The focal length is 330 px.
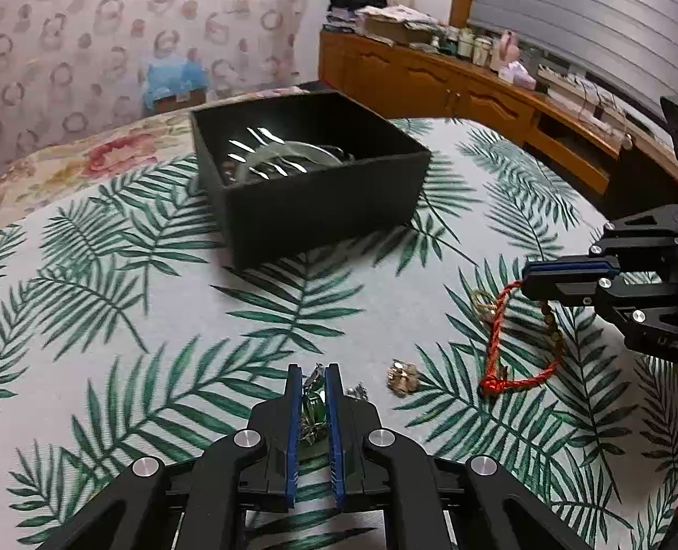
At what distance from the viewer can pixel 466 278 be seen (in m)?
0.199

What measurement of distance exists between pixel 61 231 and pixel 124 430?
0.180 m

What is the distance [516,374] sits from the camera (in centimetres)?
15.6

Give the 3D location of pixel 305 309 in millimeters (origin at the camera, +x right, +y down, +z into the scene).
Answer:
(-17, 18, 171)

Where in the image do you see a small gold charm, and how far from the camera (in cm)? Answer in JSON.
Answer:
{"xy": [403, 377], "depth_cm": 14.5}

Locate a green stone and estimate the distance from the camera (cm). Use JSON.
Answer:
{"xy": [314, 405], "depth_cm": 12.0}

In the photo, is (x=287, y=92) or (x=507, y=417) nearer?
(x=507, y=417)

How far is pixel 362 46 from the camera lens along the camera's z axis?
61.91 inches

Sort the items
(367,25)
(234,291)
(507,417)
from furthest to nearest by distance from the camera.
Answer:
(367,25), (234,291), (507,417)

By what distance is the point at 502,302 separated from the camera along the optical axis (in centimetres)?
18.7

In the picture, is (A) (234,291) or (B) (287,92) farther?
(B) (287,92)

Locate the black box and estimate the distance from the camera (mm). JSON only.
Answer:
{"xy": [314, 196], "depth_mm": 169}

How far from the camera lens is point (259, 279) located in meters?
0.180

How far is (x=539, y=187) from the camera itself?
0.312 meters

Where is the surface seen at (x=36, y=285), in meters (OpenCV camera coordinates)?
(-0.207, 0.003, 0.155)

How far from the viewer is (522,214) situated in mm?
265

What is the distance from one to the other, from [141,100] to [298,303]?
1.999 meters

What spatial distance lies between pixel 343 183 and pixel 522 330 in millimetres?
136

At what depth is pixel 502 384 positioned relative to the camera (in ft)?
0.485

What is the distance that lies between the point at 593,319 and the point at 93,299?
13.35 inches
